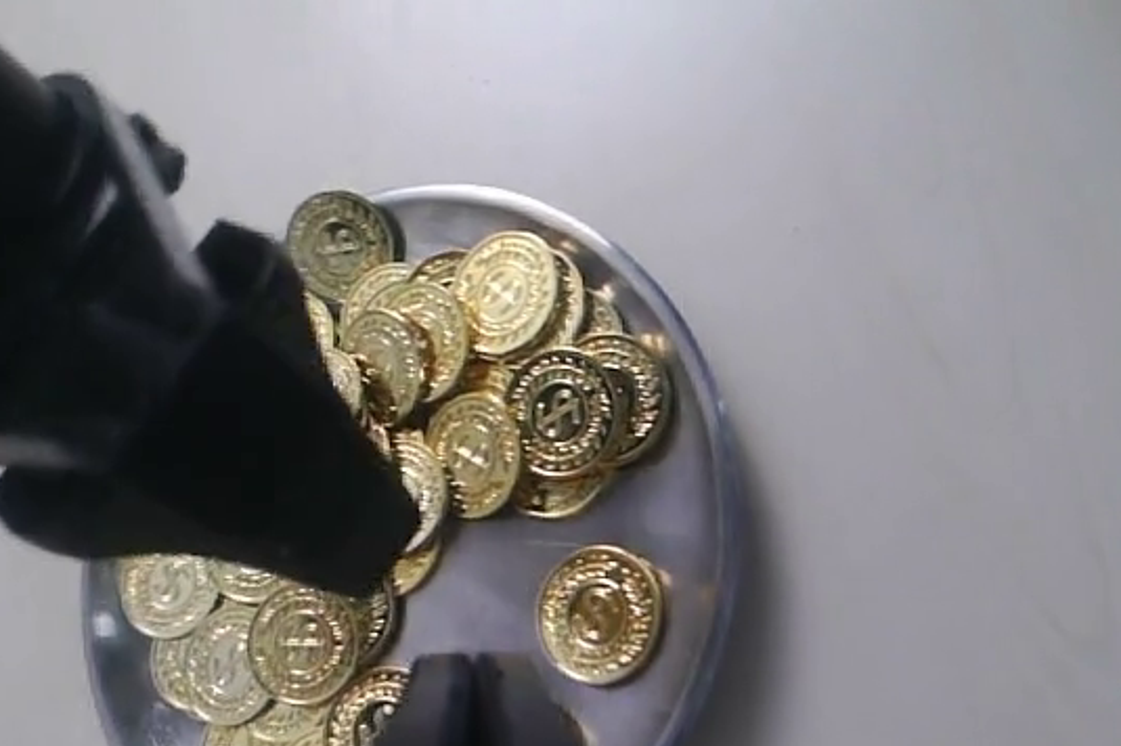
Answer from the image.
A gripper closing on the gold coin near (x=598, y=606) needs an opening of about 0.033 m.
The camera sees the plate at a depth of 0.257 m.
